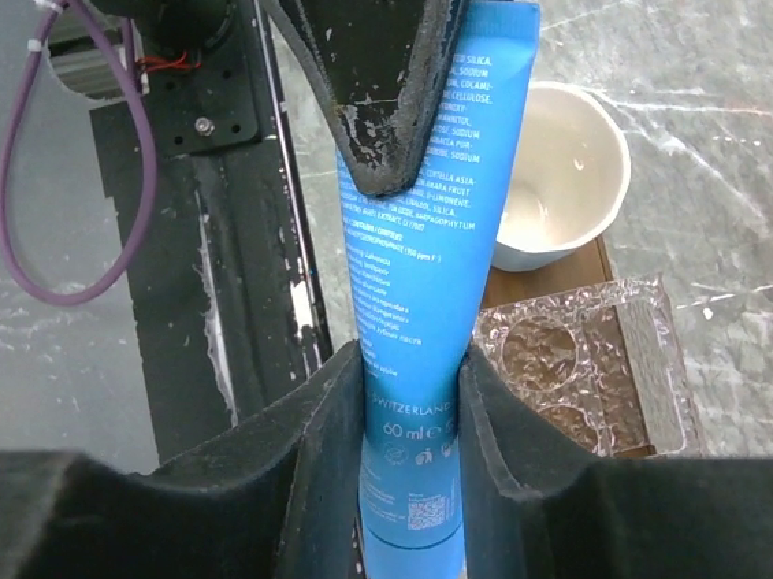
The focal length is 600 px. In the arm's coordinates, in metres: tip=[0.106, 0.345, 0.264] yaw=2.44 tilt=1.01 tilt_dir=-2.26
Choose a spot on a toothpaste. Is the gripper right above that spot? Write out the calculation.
Toothpaste: pixel (424, 227)
Going straight down, the gripper lands at: (410, 353)
Error right in the image ≈ 0.005 m
Error up in the image ≈ 0.024 m
Image right, in the arm's axes = (cos(yaw), sin(yaw)) = (cos(2.44), sin(2.44)) = (-0.764, 0.645)
Image up, in the arm's axes = (-sin(yaw), cos(yaw)) = (-0.645, -0.764)
Move = error right * image right + error up * image up = 0.005 * (-0.764, 0.645) + 0.024 * (-0.645, -0.764) = (-0.019, -0.015) m
Goal = tip + move = (0.106, 0.345) + (-0.019, -0.015) = (0.087, 0.330) m
Length of the move = sqrt((-0.019)^2 + (-0.015)^2) = 0.024 m
Lined up (within 0.02 m)? 0.024 >= 0.02, so no
